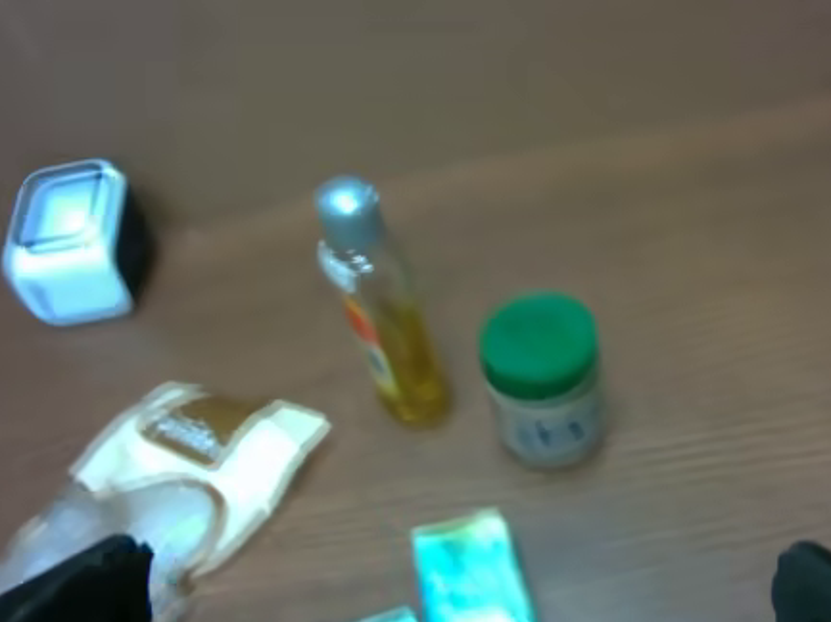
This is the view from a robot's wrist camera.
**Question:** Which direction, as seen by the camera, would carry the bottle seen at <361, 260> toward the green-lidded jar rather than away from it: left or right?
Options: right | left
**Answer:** right

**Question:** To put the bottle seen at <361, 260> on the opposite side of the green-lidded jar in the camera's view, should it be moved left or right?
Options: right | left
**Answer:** right

